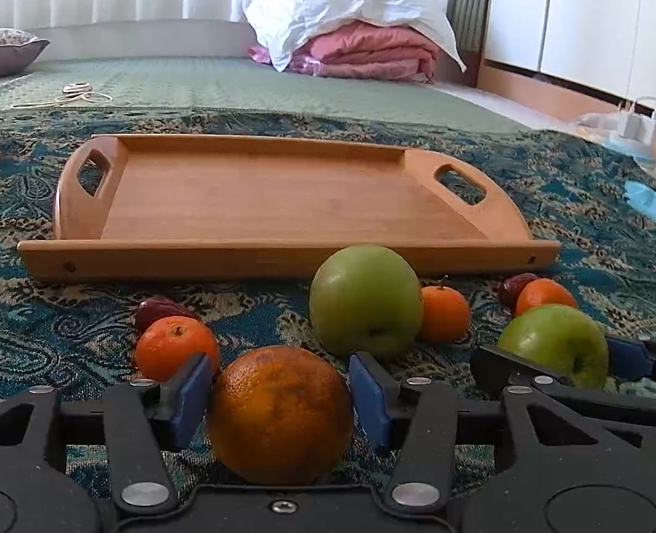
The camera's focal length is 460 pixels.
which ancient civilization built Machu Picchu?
Machu Picchu was built by the Inca.
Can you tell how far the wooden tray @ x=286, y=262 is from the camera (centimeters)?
Approximately 27.3 centimetres
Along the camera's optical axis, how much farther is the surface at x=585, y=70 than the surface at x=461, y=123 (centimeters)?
Approximately 31.1 centimetres
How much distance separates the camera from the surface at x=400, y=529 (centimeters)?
Approximately 5.6 centimetres
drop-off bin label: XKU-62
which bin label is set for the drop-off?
The drop-off bin label is XKU-62.
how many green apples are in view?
Two green apples
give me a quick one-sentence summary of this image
A black gripper with blue pads is around an orange fruit, with more fruit and a wooden tray on a dark patterned cloth.
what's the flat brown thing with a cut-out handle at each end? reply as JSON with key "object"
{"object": "wooden tray"}
